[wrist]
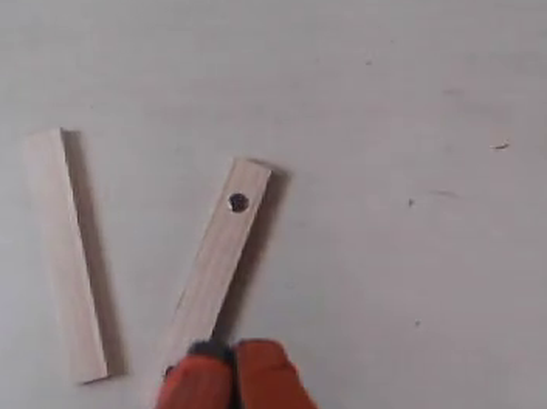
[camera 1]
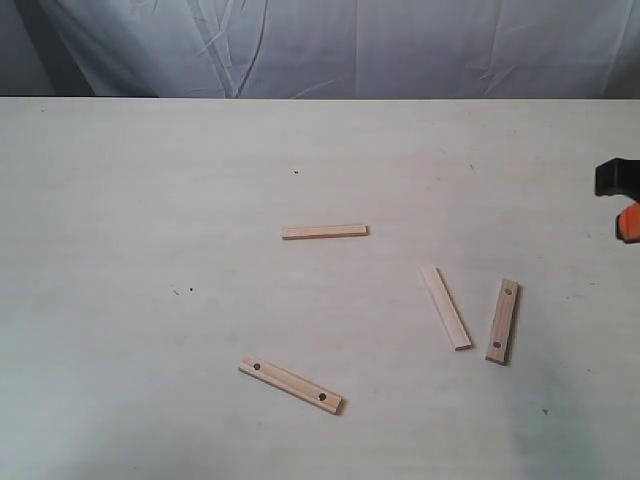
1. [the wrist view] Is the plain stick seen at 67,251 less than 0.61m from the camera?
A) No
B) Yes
B) Yes
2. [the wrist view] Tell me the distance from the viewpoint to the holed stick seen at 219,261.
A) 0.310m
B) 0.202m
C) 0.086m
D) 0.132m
A) 0.310m
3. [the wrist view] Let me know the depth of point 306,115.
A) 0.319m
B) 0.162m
A) 0.319m
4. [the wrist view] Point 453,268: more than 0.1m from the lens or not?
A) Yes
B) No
A) Yes
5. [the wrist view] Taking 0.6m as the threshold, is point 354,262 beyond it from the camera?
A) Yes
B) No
B) No
